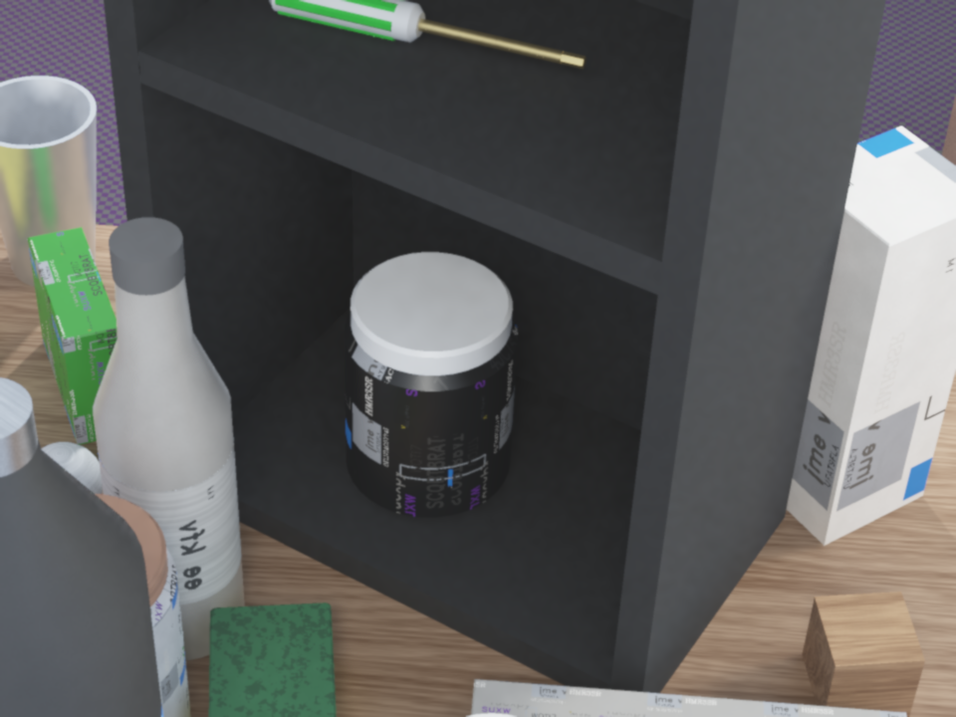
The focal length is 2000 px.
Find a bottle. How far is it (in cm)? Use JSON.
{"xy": [170, 425], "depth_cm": 85.2}
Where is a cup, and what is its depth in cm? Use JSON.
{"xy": [48, 170], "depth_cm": 108.3}
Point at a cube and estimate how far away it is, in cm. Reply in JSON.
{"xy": [862, 652], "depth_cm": 91.1}
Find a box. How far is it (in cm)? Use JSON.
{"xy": [73, 322], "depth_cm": 101.3}
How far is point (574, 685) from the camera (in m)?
0.940
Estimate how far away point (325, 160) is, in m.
1.029
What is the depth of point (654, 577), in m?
0.863
